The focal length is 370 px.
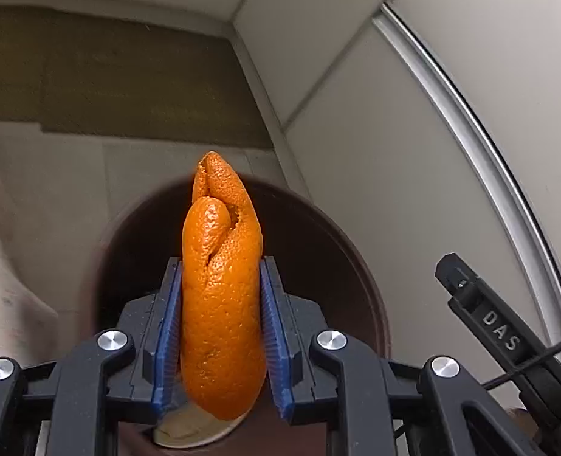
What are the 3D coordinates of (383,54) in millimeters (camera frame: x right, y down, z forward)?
(167, -259, 519)

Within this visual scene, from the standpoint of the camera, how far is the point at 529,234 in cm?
36.8

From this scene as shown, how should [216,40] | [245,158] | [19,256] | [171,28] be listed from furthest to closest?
[216,40] > [171,28] > [245,158] > [19,256]

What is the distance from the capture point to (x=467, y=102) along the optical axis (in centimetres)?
42.3

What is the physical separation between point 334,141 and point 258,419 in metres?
0.443

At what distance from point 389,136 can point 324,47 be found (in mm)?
227

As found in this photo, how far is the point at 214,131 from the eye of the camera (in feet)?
2.502

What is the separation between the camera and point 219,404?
0.103m

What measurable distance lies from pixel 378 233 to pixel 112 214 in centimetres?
41.5

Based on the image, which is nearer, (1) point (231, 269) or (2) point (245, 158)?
(1) point (231, 269)

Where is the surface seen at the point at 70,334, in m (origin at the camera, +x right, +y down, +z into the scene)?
(-0.272, 0.152, 0.432)

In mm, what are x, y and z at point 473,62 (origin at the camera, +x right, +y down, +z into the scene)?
(257, -198, 402)

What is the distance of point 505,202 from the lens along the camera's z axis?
392 millimetres

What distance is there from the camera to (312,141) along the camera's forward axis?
26.19 inches

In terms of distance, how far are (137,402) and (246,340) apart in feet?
0.139

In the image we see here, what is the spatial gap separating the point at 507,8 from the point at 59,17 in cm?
90.1

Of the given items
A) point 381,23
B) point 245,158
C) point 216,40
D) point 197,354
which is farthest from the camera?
point 216,40

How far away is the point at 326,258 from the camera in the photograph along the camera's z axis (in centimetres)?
37.0

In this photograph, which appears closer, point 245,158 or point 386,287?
point 386,287

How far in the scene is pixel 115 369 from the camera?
72 millimetres

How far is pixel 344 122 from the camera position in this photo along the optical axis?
599mm

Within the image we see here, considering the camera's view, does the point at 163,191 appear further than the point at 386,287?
No

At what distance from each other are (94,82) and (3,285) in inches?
22.90
